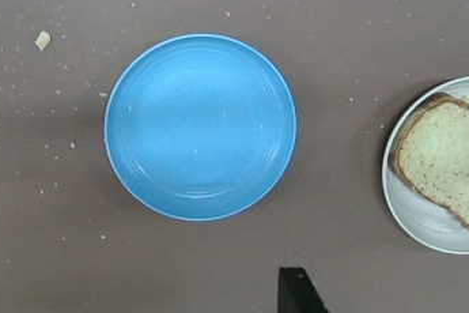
Query: What's bigger in reality, the slice or the plate at [200, 113]?
a: the plate b: the slice
Result: a: the plate
Query: Compared with the plate at [200, 113], which side is the slice on in the image, left or right?
a: right b: left
Result: a: right
